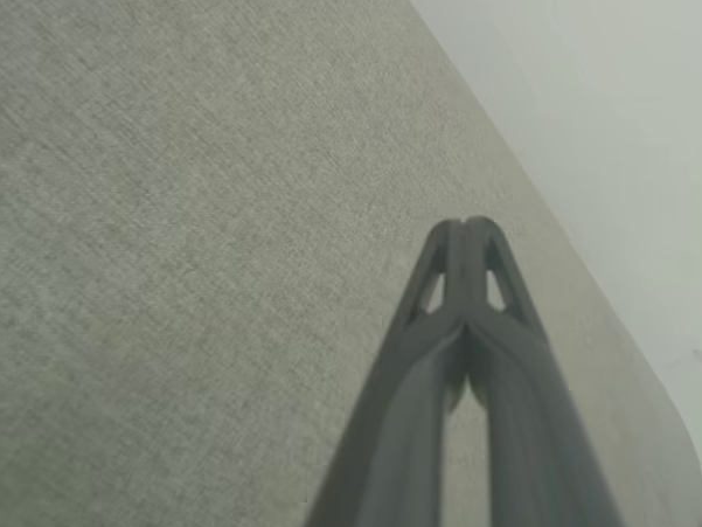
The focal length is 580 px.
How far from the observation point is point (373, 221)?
26.4 centimetres

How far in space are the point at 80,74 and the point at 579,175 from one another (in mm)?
611

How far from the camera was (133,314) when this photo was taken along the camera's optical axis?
182 mm

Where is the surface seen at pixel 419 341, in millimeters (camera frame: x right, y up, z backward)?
(10, -11, -79)

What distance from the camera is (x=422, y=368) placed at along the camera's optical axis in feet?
0.246

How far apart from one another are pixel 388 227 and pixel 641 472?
31.0cm

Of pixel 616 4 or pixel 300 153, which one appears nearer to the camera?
pixel 300 153

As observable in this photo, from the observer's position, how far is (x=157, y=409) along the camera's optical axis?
182 mm

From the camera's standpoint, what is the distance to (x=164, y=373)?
18.5 centimetres

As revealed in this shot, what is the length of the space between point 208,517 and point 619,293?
741mm

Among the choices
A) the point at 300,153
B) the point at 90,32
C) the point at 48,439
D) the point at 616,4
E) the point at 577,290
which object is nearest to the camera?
the point at 48,439

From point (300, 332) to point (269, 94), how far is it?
97mm

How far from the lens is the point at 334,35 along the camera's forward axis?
0.938 ft

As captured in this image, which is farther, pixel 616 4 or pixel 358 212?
pixel 616 4

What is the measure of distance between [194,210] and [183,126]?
3.0 cm

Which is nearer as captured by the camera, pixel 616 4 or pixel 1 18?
pixel 1 18

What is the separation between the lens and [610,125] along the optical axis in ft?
2.016

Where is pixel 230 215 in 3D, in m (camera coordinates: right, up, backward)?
(-0.040, 0.017, -0.211)

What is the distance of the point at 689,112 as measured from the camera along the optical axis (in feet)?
1.867

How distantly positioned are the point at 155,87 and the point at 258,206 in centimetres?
5.2

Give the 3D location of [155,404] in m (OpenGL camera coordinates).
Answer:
(-0.053, -0.039, -0.181)

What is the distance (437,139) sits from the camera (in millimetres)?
332

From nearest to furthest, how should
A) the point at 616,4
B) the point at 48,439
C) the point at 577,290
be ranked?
the point at 48,439 < the point at 577,290 < the point at 616,4
